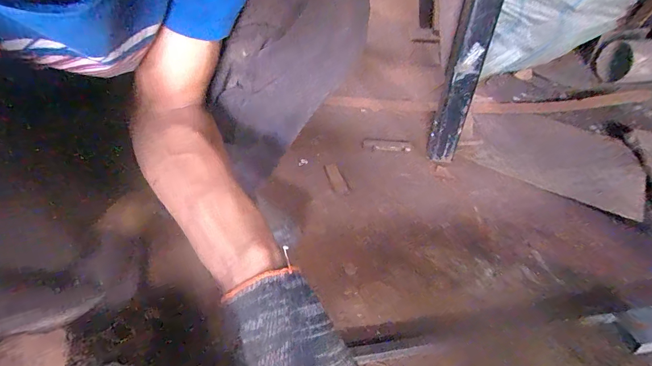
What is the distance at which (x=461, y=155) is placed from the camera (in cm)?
76.9

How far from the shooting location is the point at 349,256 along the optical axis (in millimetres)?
594

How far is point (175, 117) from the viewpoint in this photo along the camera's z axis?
33.4 cm

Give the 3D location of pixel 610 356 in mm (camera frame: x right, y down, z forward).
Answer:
(404, 247, 474)

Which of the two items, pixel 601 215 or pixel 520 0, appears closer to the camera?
pixel 601 215

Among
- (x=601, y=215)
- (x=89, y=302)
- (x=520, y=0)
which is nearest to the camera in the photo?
(x=89, y=302)

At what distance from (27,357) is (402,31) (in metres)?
1.198

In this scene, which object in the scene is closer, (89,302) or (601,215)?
(89,302)

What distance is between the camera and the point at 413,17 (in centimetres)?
111.1

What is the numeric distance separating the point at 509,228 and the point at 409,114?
1.224 feet

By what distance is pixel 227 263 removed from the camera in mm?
251

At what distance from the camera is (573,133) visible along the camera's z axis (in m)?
0.855

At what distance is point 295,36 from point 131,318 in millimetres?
375

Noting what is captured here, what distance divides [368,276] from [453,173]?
0.310 m

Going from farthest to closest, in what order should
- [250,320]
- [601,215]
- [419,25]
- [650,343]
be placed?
1. [419,25]
2. [601,215]
3. [650,343]
4. [250,320]

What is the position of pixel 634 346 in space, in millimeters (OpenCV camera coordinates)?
(440, 235, 475)

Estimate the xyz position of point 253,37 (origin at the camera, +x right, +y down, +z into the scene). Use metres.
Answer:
(-0.067, -0.136, 0.319)

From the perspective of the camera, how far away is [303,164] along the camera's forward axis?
72.3 centimetres

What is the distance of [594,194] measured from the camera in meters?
0.790

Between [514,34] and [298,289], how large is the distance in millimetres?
904

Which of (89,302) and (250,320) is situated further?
(89,302)

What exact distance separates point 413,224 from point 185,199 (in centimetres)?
45.1

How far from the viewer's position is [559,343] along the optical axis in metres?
0.498
